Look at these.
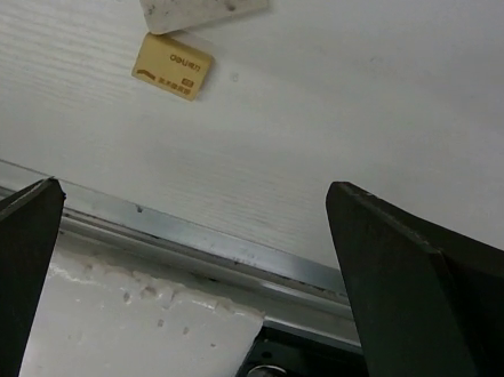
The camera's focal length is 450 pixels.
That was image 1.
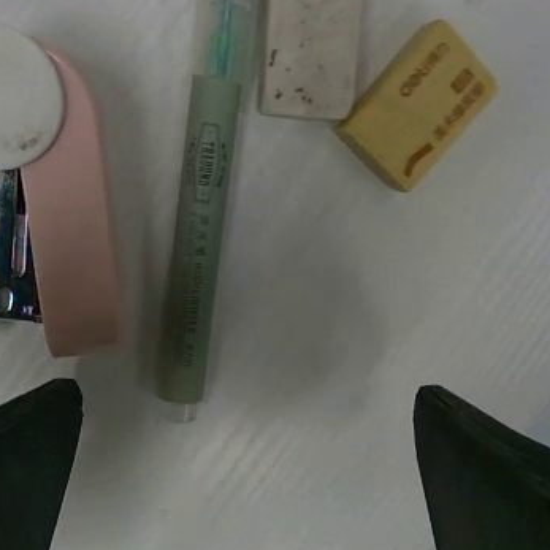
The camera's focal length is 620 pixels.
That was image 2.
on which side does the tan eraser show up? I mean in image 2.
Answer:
right
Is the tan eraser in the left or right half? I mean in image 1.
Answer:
left
